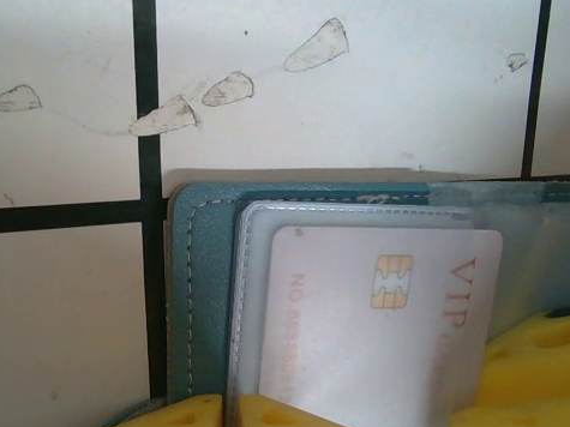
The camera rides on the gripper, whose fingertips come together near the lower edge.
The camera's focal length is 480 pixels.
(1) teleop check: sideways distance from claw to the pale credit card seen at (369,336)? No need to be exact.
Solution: 3 centimeters right, more or less.
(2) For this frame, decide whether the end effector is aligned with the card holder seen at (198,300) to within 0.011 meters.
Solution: No
